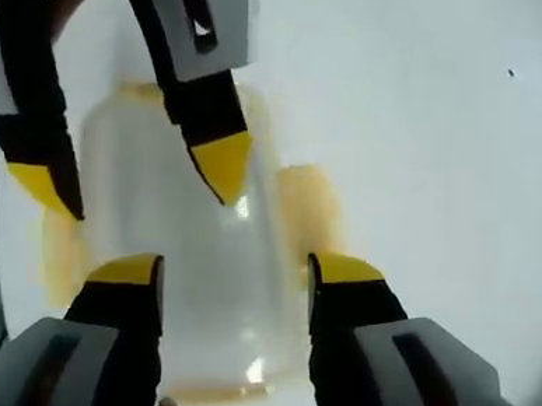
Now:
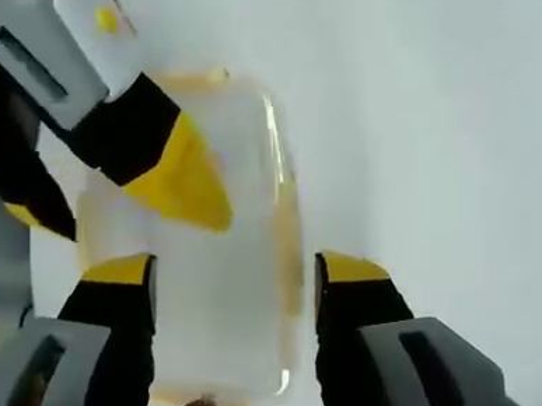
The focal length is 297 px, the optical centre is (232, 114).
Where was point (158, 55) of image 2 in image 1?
[130, 66]
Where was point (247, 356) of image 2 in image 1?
[239, 353]
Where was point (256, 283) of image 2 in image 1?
[242, 282]
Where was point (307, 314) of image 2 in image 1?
[291, 306]
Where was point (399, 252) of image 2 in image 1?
[367, 244]
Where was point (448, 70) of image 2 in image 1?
[400, 86]
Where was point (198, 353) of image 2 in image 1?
[190, 357]
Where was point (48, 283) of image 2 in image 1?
[22, 300]
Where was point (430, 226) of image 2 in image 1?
[392, 219]
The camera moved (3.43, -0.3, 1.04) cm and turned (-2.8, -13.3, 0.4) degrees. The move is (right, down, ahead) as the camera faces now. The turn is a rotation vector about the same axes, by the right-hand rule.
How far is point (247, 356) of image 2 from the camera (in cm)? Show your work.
Match in image 1: (239, 353)
Lens distortion: too large to triangulate
Estimated depth ~ 15.4 cm
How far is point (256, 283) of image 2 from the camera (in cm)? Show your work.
Match in image 1: (242, 282)
Lens distortion: too large to triangulate
Estimated depth ~ 17.3 cm
